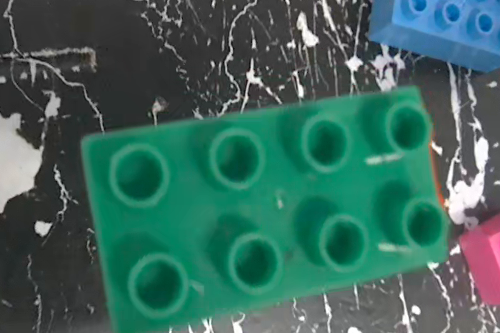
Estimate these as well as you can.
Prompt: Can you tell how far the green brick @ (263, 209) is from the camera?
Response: 82 millimeters

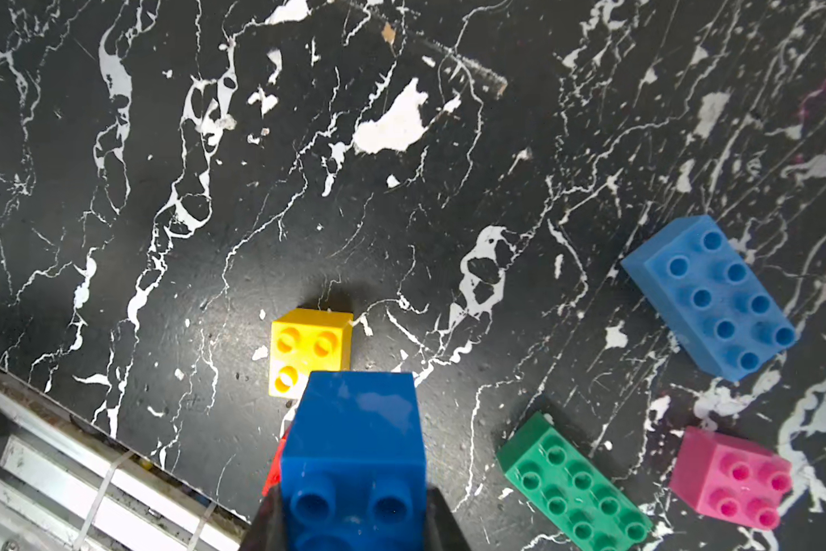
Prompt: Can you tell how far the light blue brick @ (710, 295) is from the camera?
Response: 160 millimeters

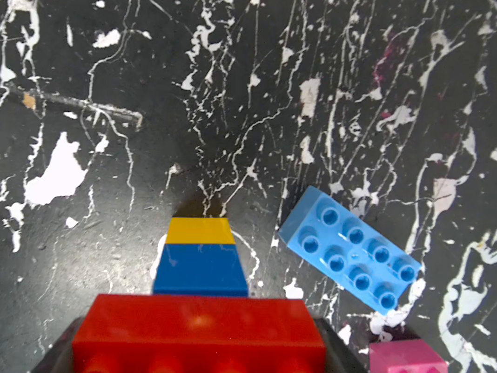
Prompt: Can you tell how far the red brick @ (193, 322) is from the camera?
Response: 85 millimeters

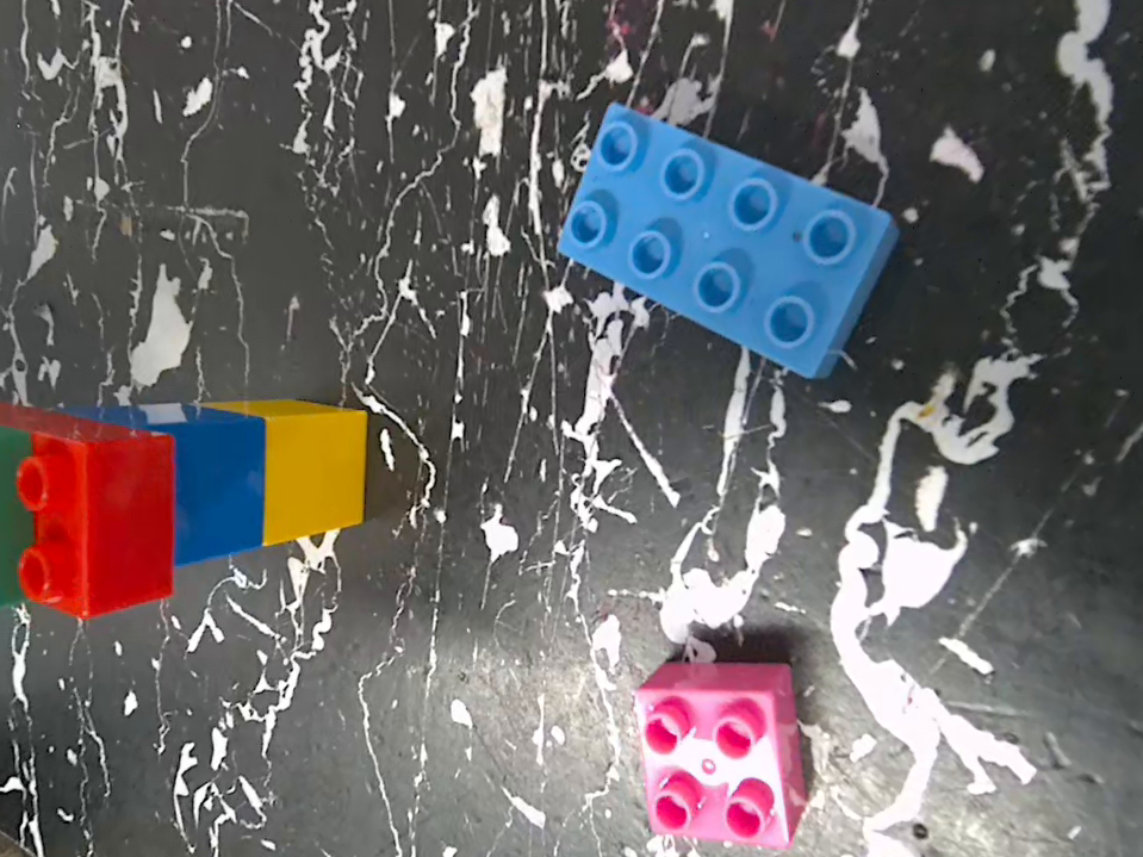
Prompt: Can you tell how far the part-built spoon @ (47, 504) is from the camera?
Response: 148 millimeters

